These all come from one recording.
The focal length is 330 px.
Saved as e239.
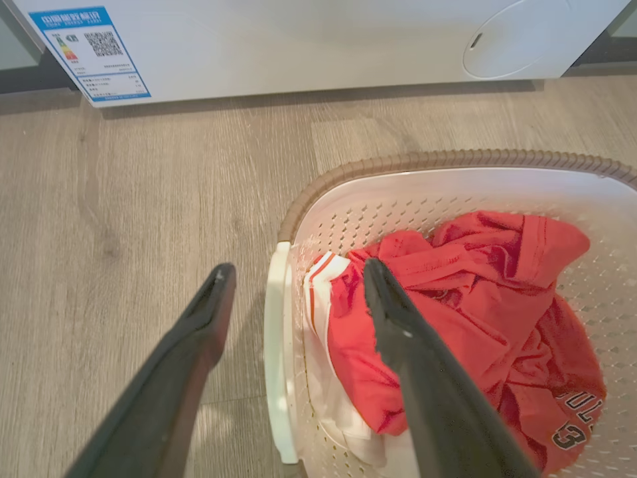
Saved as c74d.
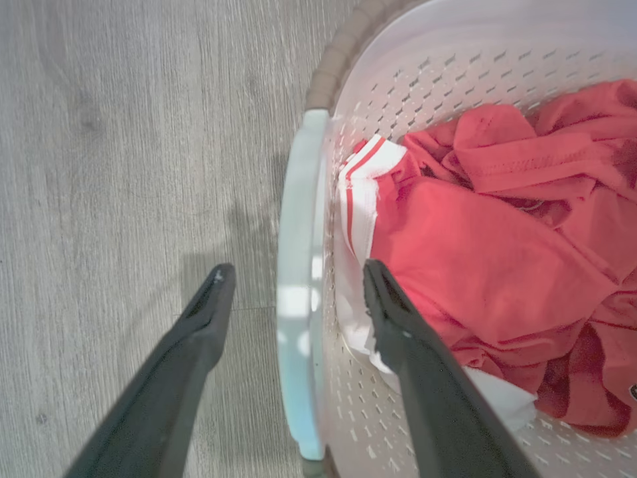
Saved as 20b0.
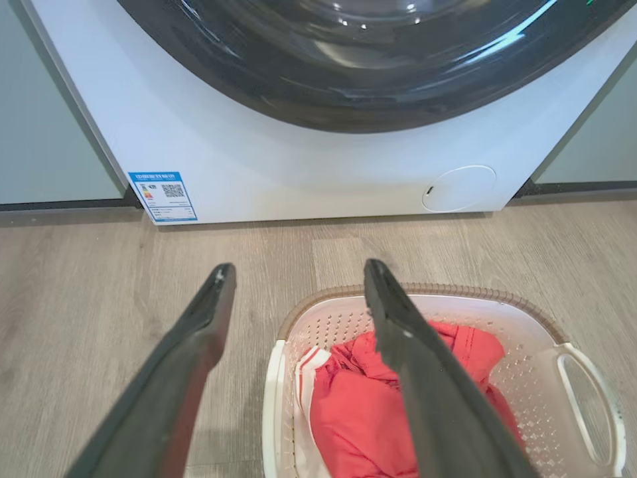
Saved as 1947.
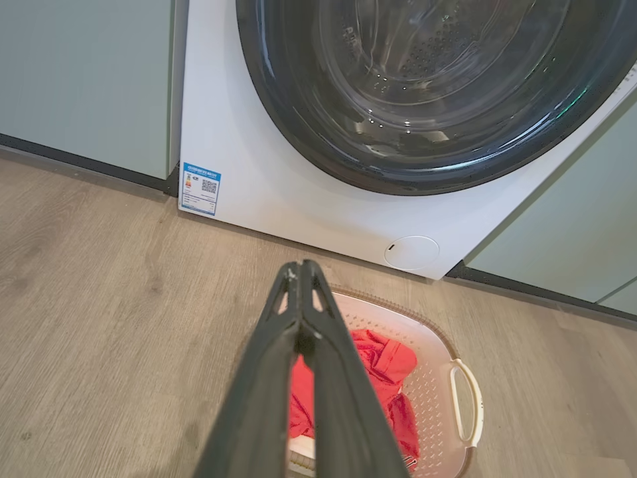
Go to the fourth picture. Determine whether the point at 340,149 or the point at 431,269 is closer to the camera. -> The nearer to the camera, of the point at 340,149 and the point at 431,269, is the point at 340,149.
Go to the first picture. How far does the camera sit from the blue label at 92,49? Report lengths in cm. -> The distance between the lens and the blue label at 92,49 is 29.0 cm.
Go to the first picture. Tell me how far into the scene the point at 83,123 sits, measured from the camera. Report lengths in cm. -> The point at 83,123 lies at roughly 38.9 cm from the camera.
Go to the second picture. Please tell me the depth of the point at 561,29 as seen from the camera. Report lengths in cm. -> The distance between the camera and the point at 561,29 comes out to 13.8 cm.
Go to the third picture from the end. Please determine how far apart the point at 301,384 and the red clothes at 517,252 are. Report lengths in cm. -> Measured in 3D, the distance from the point at 301,384 to the red clothes at 517,252 is 16.1 cm.
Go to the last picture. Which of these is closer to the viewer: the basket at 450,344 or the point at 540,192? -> Out of the basket at 450,344 and the point at 540,192, closest to the camera is the basket at 450,344.
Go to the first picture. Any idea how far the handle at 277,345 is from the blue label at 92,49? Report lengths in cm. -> From the handle at 277,345 to the blue label at 92,49 it is 32.8 cm.
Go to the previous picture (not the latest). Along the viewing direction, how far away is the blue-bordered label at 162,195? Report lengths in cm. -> The distance between the lens and the blue-bordered label at 162,195 is 45.6 cm.
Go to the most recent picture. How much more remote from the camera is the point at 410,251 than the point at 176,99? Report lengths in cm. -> The depth gap between the point at 176,99 and the farther point at 410,251 is 21.2 cm.
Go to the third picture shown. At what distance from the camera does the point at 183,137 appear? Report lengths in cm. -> The point at 183,137 is at a depth of 37.4 cm.
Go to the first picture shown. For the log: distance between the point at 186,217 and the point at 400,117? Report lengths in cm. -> The point at 186,217 and the point at 400,117 sit about 29.5 cm from each other.
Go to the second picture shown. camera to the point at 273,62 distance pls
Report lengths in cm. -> The point at 273,62 lies at roughly 25.3 cm from the camera.
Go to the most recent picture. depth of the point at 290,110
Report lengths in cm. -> The point at 290,110 appears at a camera distance of 44.9 cm.
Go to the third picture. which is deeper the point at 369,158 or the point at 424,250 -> Of the point at 369,158 and the point at 424,250, the camera is farther from the point at 424,250.
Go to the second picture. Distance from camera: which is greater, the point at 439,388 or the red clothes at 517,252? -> Looking at the point at 439,388 and the red clothes at 517,252, the one further back is the red clothes at 517,252.
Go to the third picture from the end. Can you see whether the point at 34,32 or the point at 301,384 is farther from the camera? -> Seen from the camera, of the point at 34,32 and the point at 301,384 the further one is the point at 34,32.
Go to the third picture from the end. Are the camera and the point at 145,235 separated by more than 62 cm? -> no
